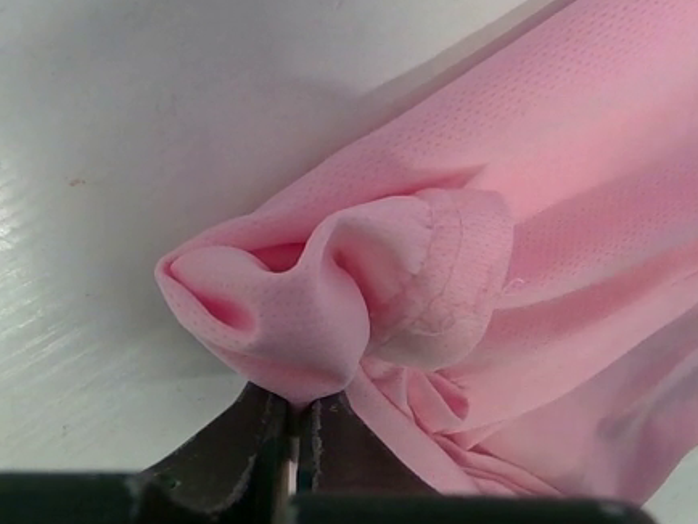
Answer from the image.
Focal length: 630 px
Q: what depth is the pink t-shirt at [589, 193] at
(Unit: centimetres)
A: Its depth is about 15.1cm.
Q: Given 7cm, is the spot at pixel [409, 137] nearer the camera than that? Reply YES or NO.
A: NO
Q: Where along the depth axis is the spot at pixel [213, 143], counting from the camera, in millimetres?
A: That's 112mm.
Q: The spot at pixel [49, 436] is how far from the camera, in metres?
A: It's roughly 0.138m from the lens.
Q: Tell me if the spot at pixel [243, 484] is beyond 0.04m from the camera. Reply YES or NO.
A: YES
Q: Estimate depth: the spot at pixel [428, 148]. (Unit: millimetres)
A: Close to 123mm.
